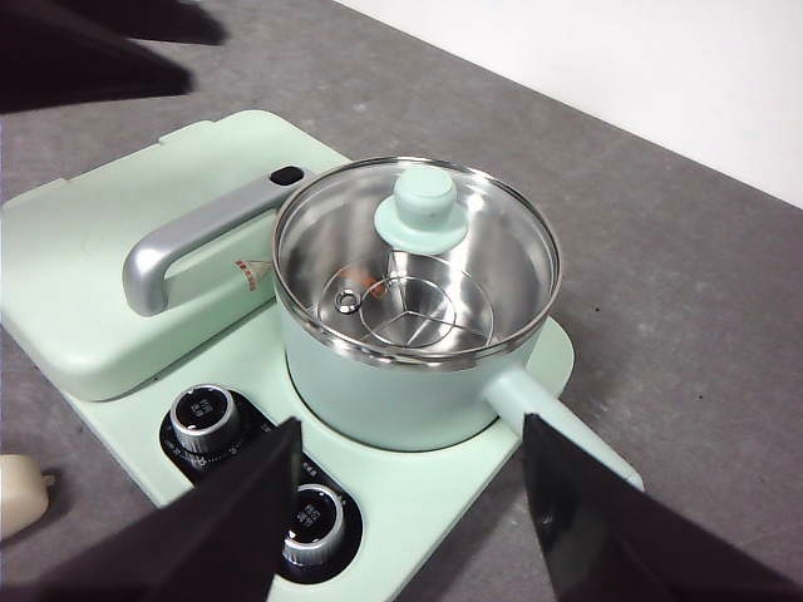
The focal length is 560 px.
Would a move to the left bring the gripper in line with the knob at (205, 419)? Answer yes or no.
yes
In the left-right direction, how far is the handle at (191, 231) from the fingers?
I'd say 126 millimeters left.
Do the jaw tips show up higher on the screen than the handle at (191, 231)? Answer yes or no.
No.
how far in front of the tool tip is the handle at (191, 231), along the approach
Roughly 213 millimeters.
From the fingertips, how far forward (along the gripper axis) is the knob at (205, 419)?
Approximately 154 millimeters.
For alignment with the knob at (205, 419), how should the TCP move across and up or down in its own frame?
You'd move 110 millimeters left and 97 millimeters down.
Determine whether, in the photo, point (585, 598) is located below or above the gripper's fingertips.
Point (585, 598) appears below the gripper's fingertips in the photo.
